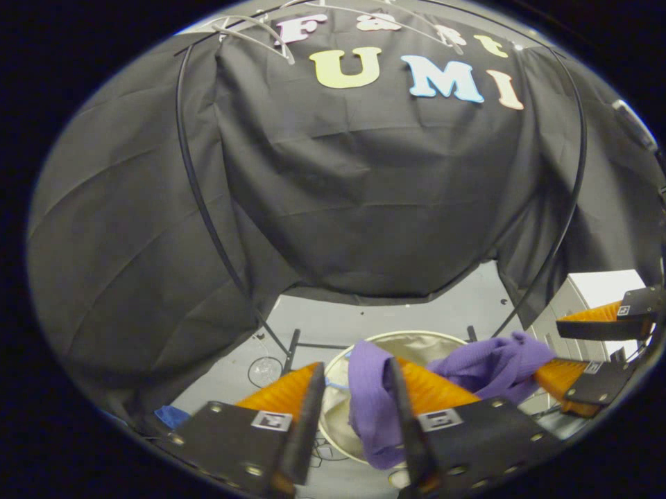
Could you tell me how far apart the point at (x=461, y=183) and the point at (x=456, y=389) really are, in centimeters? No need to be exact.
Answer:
94 centimeters or so.
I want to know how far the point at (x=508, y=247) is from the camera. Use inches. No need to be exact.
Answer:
Somewhere near 40 inches.
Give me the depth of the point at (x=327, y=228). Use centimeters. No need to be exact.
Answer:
Its depth is about 100 centimeters.
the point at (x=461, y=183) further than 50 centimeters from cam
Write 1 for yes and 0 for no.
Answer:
1
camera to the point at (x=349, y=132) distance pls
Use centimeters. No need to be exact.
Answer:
It's about 75 centimeters away.
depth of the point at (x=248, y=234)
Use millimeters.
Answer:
I'd say 1050 millimeters.
